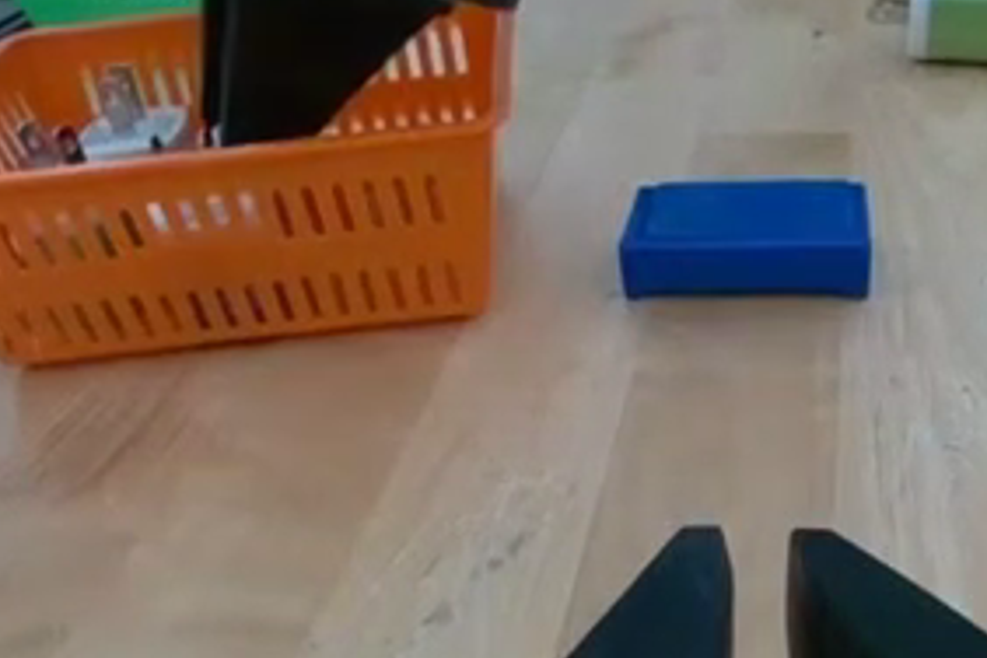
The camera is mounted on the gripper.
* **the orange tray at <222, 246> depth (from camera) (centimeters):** 26.2
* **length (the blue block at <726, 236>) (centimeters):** 6.0
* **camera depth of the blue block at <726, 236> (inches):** 11.0
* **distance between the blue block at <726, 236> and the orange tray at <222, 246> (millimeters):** 119
